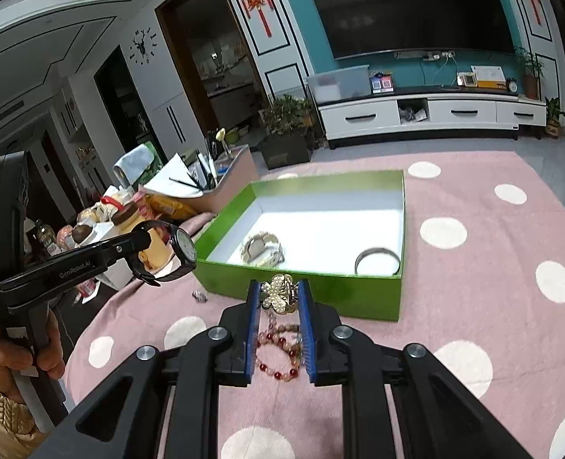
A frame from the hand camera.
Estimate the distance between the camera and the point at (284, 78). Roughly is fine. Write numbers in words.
six feet
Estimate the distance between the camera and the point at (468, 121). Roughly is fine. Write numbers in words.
four feet
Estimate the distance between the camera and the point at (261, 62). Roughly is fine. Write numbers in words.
six feet
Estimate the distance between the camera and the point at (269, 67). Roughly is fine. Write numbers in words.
six feet
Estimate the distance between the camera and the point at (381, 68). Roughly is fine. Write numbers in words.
five feet
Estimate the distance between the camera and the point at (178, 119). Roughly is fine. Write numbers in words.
eight feet
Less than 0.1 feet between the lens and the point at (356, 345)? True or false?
false
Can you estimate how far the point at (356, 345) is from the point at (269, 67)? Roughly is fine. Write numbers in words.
eight feet
